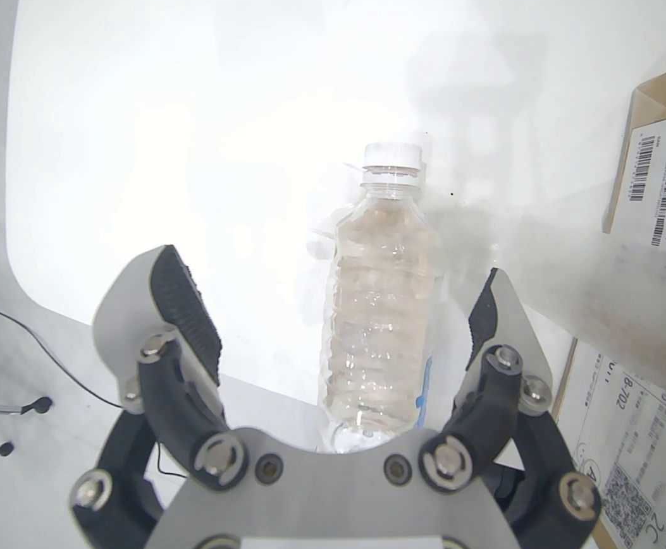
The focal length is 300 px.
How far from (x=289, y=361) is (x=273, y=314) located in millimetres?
39

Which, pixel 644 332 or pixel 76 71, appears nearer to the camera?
pixel 644 332

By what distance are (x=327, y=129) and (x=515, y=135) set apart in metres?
0.112

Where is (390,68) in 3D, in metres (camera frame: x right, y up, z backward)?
(0.034, 0.123, -0.170)

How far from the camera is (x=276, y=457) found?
0.205ft

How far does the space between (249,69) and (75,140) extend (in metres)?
0.154

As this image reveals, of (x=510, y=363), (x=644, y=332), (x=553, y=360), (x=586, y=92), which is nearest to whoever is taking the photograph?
(x=510, y=363)

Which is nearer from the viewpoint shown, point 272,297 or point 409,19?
point 409,19

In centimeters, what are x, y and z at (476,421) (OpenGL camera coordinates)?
(3.4, -3.5, -7.1)

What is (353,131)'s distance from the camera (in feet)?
0.601

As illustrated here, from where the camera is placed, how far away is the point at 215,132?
199 mm

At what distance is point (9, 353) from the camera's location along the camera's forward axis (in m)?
1.172

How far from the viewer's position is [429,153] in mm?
179

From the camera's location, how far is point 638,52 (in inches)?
5.62

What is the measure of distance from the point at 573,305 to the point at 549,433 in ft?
0.472

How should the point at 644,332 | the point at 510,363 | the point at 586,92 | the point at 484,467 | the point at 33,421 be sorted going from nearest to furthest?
the point at 484,467 → the point at 510,363 → the point at 644,332 → the point at 586,92 → the point at 33,421

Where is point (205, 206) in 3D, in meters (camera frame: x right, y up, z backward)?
(-0.092, 0.049, -0.215)

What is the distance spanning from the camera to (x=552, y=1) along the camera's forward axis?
5.72 inches

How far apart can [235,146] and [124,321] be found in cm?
14.9

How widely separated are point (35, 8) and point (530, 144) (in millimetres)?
373

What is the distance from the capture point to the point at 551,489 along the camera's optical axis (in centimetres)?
6.6

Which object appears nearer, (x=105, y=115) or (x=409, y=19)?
(x=409, y=19)

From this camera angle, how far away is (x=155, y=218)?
0.225m
